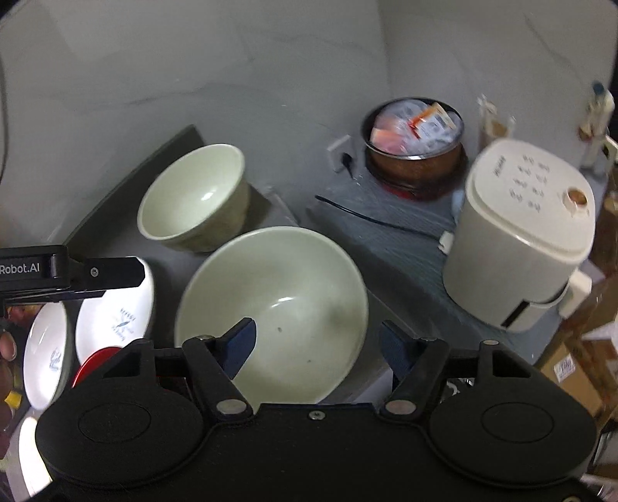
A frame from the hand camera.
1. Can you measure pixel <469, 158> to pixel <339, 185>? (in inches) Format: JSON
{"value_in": 14.5}
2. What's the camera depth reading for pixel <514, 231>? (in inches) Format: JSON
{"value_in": 10.0}
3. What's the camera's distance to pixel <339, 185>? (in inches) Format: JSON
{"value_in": 31.5}
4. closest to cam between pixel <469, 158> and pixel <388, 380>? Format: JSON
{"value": "pixel <388, 380>"}
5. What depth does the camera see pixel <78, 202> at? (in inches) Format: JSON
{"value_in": 14.4}
